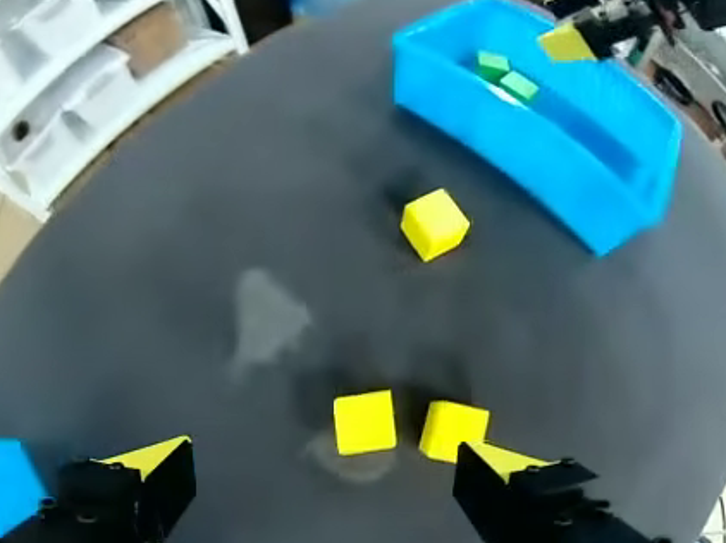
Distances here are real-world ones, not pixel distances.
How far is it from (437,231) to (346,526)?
189 mm

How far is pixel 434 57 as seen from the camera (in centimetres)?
22.5

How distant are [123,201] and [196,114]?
0.363 ft

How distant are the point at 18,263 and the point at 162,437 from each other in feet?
0.84

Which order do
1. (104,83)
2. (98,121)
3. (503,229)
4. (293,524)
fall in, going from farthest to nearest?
(98,121) > (104,83) > (503,229) > (293,524)

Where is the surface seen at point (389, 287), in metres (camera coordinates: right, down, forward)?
(0.017, 0.010, 0.236)

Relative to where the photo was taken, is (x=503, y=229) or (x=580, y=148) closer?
(x=580, y=148)

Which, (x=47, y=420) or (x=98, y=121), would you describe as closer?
(x=47, y=420)

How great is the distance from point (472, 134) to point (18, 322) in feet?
1.42

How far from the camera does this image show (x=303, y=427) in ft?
0.66

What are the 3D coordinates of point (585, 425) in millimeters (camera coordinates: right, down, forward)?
(159, 100, 201)

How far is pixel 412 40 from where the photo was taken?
23.9 cm

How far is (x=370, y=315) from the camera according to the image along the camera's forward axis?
228 millimetres

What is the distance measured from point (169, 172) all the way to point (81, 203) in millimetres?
102

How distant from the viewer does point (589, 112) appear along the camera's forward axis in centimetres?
29.7

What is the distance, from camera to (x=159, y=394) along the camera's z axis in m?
0.21

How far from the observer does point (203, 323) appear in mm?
225

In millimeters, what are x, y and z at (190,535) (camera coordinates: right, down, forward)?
(-110, 171, 170)

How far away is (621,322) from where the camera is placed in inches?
9.01

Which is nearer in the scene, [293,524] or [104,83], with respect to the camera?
[293,524]

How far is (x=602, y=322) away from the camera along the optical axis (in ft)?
0.75

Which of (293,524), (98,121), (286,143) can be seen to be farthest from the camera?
(98,121)

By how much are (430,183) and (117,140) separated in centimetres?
145.8
